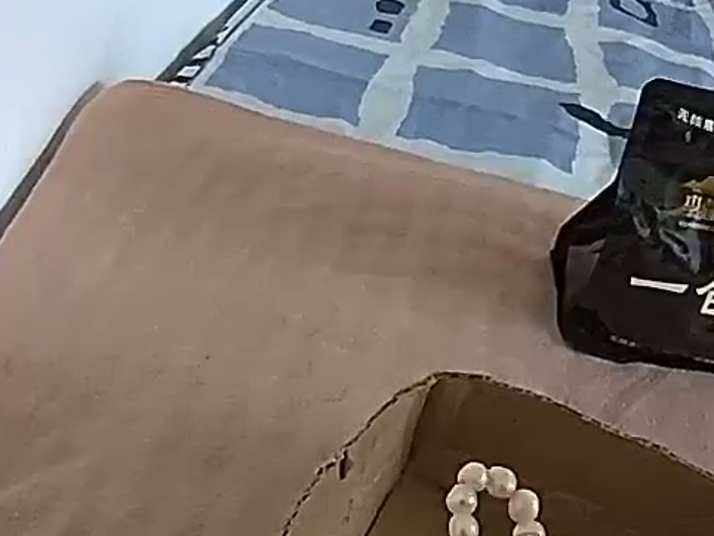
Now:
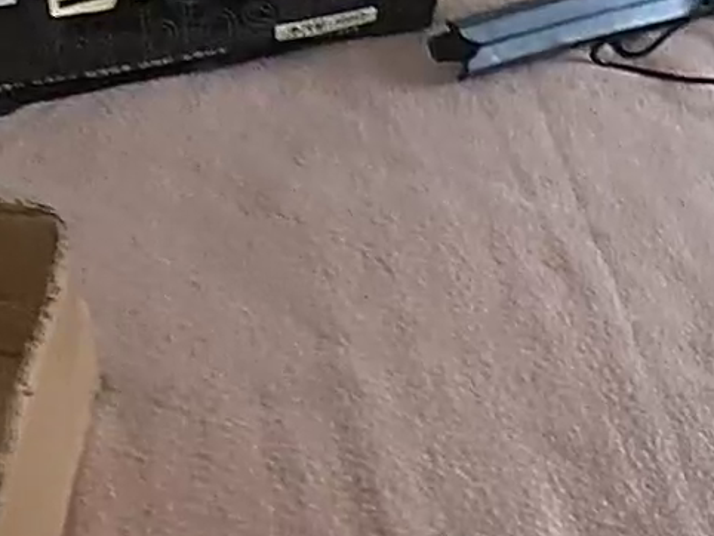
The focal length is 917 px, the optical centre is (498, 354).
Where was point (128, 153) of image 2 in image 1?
out of view
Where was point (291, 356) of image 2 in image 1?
out of view
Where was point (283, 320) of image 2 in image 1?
out of view
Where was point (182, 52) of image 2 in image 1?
out of view
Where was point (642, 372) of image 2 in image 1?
out of view
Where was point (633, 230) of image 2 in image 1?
out of view
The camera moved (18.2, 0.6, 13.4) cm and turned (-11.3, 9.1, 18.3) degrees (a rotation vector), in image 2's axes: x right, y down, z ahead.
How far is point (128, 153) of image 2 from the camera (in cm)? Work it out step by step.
In image 1: out of view, so can't triangulate
Depth ≈ 32.7 cm
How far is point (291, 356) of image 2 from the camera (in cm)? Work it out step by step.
In image 1: out of view, so can't triangulate
Depth ≈ 27.8 cm
